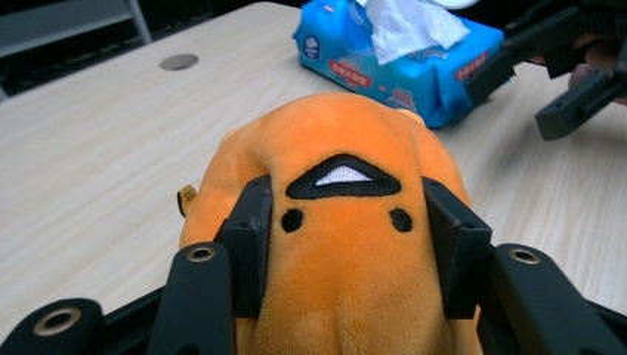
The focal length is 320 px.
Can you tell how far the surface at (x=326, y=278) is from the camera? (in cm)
7.4 cm

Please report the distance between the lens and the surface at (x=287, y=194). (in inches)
3.4 in

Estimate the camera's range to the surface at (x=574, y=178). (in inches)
10.1 in

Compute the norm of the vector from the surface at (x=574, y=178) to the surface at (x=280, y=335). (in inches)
11.3 in

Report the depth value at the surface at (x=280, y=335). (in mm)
72 mm

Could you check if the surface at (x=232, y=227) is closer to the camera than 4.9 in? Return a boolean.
true

